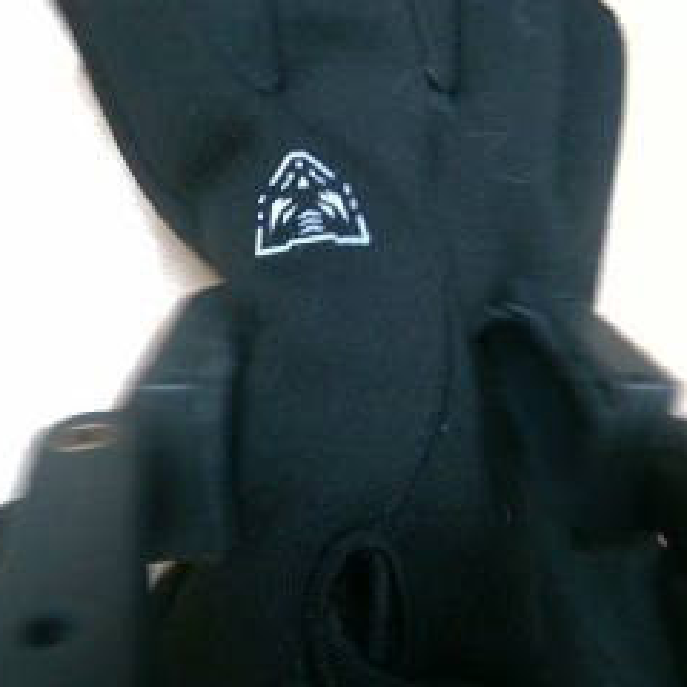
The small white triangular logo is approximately 1.6 cm in width.
